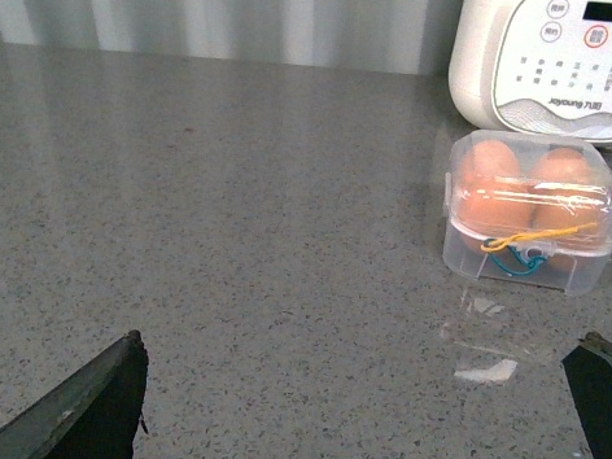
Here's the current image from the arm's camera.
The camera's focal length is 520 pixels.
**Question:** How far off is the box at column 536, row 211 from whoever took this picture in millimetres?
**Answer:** 299

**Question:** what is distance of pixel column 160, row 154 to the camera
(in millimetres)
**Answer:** 467

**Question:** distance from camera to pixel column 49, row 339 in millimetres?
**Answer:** 265

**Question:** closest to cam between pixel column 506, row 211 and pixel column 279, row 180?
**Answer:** pixel column 506, row 211

